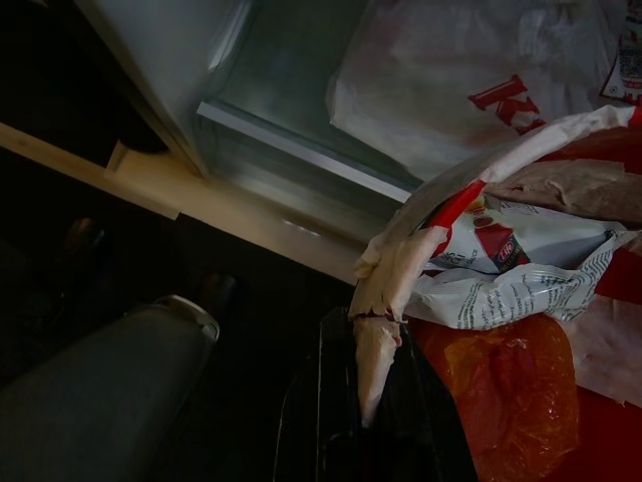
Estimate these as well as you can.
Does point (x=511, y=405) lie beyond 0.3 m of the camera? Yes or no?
no

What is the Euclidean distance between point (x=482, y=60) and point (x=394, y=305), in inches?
11.9 in

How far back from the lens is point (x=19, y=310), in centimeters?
64.8 cm

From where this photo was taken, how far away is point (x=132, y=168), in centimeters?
68.6 cm

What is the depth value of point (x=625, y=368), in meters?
0.164 m

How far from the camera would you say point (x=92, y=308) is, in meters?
0.668 m

